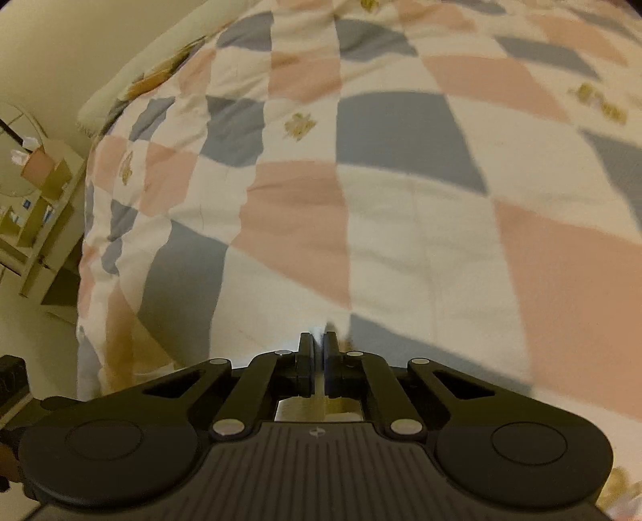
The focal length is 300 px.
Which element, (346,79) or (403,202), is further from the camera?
(346,79)

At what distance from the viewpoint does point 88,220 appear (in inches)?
21.76

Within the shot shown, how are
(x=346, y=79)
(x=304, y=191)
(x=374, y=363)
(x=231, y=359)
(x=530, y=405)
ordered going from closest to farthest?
(x=530, y=405) < (x=374, y=363) < (x=231, y=359) < (x=304, y=191) < (x=346, y=79)

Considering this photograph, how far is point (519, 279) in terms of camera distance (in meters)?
0.161

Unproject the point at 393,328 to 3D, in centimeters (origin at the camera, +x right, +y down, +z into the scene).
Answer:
(4.8, 3.7, 19.0)

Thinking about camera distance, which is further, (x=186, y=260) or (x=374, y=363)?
(x=186, y=260)

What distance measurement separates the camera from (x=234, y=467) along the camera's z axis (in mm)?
46

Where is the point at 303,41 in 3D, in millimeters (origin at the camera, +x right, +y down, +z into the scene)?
(-30, -402, 409)

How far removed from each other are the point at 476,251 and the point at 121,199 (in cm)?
55.2

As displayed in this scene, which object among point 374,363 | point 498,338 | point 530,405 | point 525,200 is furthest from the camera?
point 525,200

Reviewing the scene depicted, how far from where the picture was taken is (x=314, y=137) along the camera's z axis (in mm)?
299

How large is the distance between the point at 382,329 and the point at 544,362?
10.8 cm

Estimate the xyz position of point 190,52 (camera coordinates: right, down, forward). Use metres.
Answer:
(-0.325, -0.552, 0.549)

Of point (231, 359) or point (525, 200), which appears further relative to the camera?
point (231, 359)

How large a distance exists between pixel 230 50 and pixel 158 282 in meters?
0.444

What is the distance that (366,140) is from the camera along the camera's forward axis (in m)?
0.262

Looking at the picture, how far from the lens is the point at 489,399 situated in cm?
6.4

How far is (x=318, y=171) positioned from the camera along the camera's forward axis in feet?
0.886

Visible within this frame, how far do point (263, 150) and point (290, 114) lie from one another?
69mm

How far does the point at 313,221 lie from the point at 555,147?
226 millimetres

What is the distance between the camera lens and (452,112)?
0.773ft

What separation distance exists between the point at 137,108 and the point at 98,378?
1.968 ft

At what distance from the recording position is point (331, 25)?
15.71 inches
